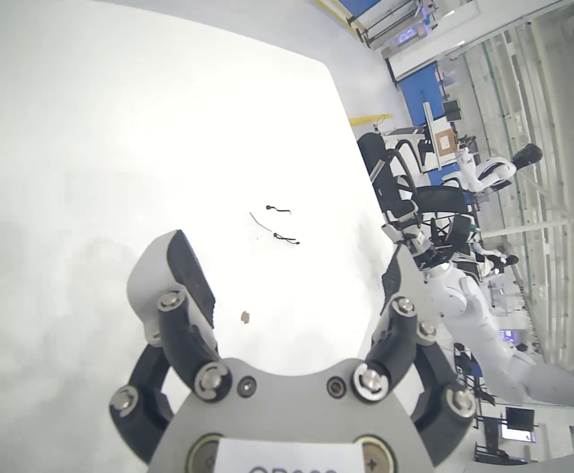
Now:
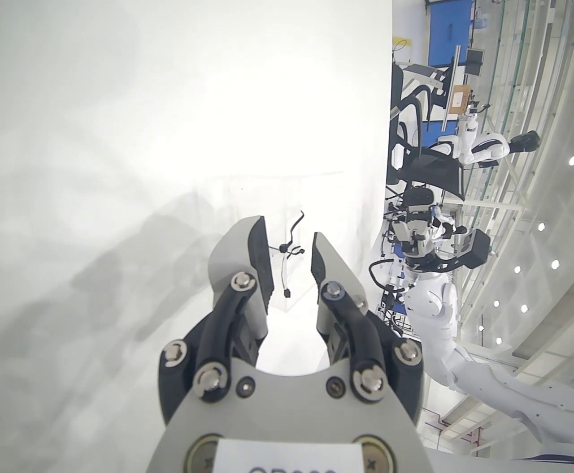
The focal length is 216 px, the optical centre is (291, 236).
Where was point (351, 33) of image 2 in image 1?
[306, 120]
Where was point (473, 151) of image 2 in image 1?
[480, 179]
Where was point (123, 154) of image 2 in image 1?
[196, 174]
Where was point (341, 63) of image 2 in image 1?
[302, 136]
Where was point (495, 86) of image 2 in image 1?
[485, 122]
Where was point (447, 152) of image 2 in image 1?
[456, 186]
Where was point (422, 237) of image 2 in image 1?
[414, 235]
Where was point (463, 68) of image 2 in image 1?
[444, 118]
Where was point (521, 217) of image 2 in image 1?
[571, 229]
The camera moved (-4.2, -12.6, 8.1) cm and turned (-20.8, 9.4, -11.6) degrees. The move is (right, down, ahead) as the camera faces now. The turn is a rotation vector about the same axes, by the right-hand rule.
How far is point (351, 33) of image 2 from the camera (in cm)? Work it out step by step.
In image 1: (306, 120)
Lens distortion: too large to triangulate
Depth ≈ 23.8 cm
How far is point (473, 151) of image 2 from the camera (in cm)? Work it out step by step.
In image 1: (480, 179)
Lens distortion: too large to triangulate
Depth ≈ 194.7 cm
